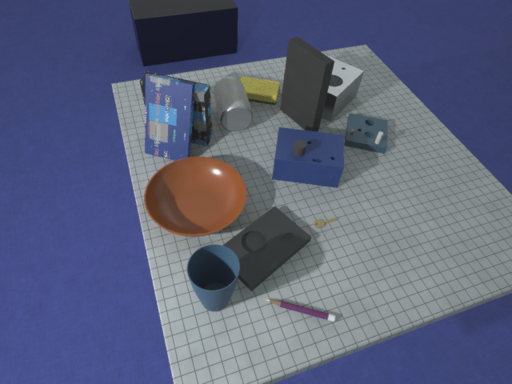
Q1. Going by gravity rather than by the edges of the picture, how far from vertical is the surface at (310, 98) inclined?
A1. 0 deg.

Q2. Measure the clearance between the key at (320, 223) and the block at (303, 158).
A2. 7.7 cm.

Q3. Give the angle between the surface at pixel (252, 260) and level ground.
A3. 0 deg.

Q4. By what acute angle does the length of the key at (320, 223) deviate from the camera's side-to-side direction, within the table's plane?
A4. 20 deg.

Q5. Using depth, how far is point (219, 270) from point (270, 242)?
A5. 11.2 cm.

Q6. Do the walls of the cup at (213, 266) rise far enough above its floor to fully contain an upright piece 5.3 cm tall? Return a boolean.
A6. True

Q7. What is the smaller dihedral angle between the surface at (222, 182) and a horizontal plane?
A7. 35 deg.

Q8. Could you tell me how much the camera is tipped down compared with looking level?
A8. 50 deg.

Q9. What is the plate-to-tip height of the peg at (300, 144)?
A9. 2.3 cm.

